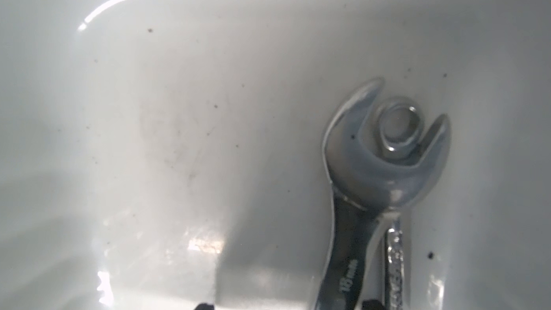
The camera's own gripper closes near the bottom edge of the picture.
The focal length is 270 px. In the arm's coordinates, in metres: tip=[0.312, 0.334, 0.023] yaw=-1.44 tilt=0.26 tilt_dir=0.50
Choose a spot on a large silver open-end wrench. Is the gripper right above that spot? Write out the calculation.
Large silver open-end wrench: at (376, 184)
Spot straight below the gripper: (282, 292)
Gap right in the picture ≈ 0.031 m
Gap up in the picture ≈ 0.043 m
Picture right, in the arm's axes = (cos(yaw), sin(yaw)) = (cos(-1.44), sin(-1.44)) = (0.130, -0.991)
Picture up, in the arm's axes = (-sin(yaw), cos(yaw)) = (0.991, 0.130)
Move = gap right * picture right + gap up * picture up = 0.031 * (0.130, -0.991) + 0.043 * (0.991, 0.130) = (0.047, -0.025) m
Goal = tip + move = (0.312, 0.334) + (0.047, -0.025) = (0.359, 0.309) m
Length of the move = sqrt(0.047^2 + (-0.025)^2) = 0.053 m
Lined up (within 0.02 m)? 0.053 >= 0.02, so no
